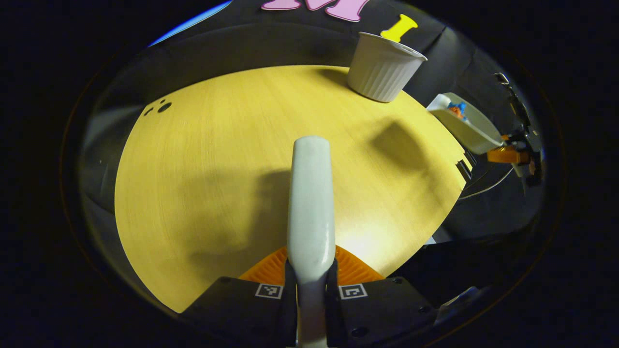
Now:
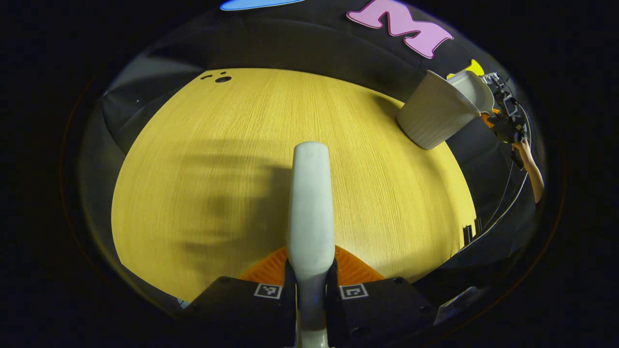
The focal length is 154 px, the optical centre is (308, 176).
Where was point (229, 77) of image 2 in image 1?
[169, 103]
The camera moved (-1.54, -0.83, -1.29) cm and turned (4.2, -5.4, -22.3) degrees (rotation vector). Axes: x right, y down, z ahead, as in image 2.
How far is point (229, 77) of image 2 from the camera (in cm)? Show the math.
Match in image 1: (169, 103)
Lens distortion: too large to triangulate
Depth by eye ≈ 28.0 cm
